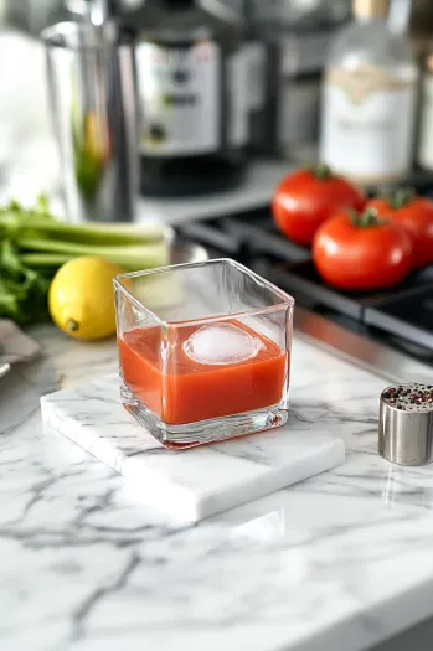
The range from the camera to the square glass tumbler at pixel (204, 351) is 92 cm.
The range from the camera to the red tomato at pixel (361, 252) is 111 cm.
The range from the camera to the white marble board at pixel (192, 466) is 91 cm.
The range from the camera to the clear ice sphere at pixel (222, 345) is 92 cm.
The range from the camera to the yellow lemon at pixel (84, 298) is 108 cm.
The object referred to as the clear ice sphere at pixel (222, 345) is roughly 5 cm long.
